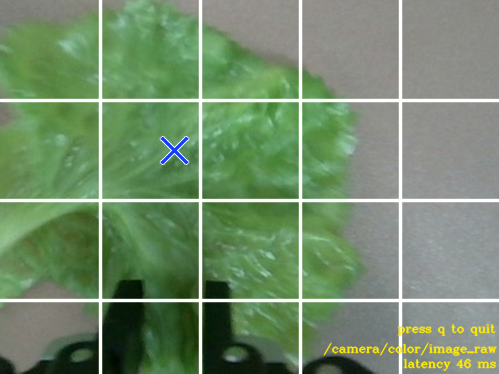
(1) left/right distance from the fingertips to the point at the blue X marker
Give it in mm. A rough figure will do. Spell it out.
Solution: one millimetre to the right
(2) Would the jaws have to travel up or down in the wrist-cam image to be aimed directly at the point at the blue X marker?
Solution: up
